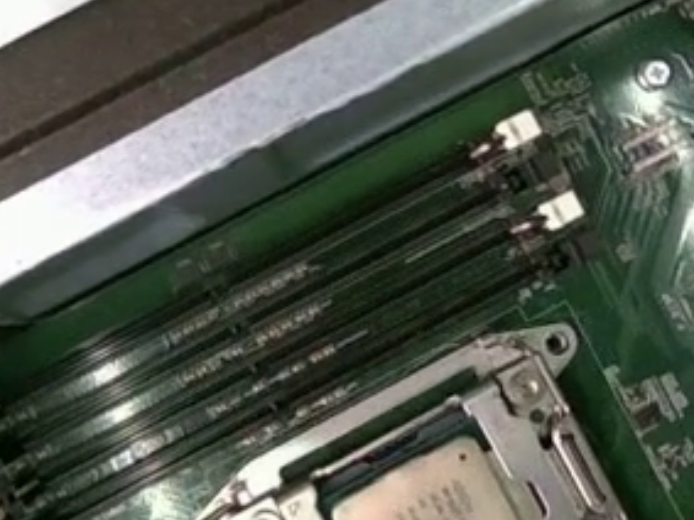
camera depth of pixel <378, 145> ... 9.1 in
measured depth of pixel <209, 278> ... 9.2 in
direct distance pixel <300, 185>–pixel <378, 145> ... 0.8 in
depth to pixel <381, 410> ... 9.2 in
